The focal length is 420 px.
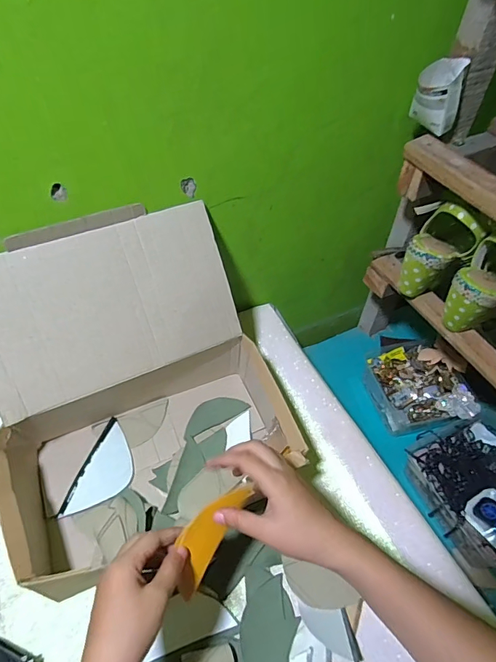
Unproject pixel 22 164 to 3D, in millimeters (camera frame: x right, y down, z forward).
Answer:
(-227, -168, 419)

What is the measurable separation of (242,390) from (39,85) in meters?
0.45

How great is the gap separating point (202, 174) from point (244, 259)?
170 millimetres

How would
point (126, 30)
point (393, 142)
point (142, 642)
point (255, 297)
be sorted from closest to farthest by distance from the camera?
point (142, 642), point (126, 30), point (393, 142), point (255, 297)

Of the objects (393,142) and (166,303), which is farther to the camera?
(393,142)

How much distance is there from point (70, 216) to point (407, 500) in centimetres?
54.6

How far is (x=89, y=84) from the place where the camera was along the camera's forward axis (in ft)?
1.31

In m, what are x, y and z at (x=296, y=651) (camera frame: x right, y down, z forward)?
(0.053, 0.349, 0.454)

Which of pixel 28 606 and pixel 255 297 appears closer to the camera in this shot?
pixel 28 606

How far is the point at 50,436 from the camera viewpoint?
591 mm

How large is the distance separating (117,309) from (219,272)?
5.54 inches

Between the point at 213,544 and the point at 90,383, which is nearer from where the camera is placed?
the point at 213,544

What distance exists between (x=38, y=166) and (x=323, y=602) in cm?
57.2

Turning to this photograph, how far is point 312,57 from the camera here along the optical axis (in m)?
0.48

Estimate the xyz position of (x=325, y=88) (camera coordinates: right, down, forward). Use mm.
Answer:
(97, -303, 520)

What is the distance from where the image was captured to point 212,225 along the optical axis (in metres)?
0.56

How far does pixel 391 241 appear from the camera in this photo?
72.7cm

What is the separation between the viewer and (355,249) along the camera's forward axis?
76.5 cm

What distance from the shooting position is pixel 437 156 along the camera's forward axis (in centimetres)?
52.3

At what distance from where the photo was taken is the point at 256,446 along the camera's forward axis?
1.311 feet

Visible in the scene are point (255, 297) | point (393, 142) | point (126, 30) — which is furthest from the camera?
point (255, 297)

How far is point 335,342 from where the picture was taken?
34.31 inches

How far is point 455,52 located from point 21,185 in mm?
537
